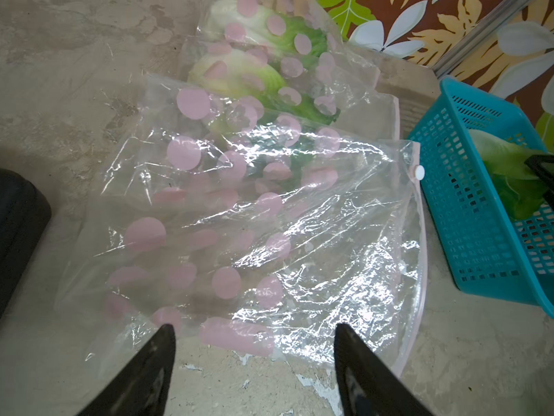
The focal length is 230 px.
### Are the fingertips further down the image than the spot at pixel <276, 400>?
No.

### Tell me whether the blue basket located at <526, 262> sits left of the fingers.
No.

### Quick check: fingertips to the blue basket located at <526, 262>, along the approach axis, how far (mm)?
159 mm.

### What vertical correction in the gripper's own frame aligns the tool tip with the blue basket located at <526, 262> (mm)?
Down: 96 mm.

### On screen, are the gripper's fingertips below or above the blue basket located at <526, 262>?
Below.

